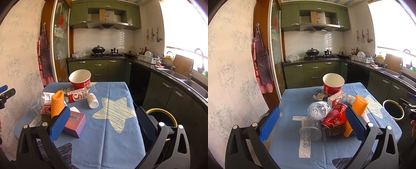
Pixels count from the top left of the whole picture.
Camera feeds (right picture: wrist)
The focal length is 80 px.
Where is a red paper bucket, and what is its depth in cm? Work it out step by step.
Location: (333, 83)
Endpoints: (323, 85), (344, 83)
Size in pixels = √((344 - 323)² + (85 - 83)²) = 21 px
True size ≈ 12.0 cm
Distance = focal length × true size / size in pixels = 80 × 12.0 / 21 = 45.7 cm
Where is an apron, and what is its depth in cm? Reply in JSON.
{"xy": [262, 65], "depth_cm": 89.9}
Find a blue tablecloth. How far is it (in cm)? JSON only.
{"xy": [288, 149], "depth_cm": 20.5}
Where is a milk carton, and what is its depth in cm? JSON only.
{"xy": [336, 99], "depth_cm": 35.4}
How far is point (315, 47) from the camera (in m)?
1.947
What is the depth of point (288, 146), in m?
0.217
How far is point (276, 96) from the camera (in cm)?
113.7
